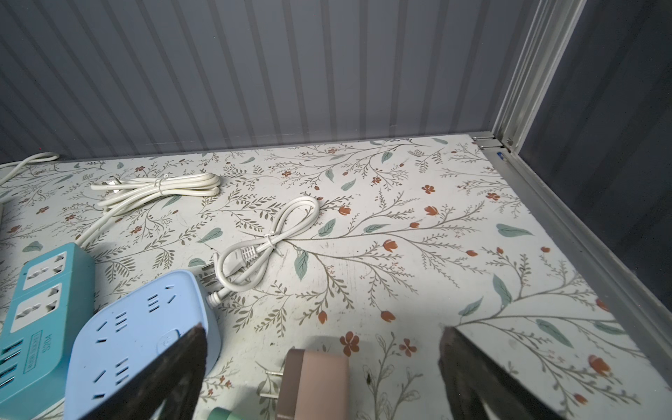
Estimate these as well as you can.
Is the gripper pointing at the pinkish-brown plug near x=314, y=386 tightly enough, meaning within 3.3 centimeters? No
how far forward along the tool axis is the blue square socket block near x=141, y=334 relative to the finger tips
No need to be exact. 6 centimeters
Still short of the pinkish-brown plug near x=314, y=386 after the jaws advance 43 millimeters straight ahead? No
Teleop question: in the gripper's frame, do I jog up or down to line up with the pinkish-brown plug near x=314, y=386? Down
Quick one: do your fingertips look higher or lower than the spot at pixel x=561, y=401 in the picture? Higher
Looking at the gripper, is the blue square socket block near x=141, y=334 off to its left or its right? Left
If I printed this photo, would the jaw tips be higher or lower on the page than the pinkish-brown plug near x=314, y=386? Higher
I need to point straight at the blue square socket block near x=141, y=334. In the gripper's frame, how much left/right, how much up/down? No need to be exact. 14 centimeters to the left; 8 centimeters down
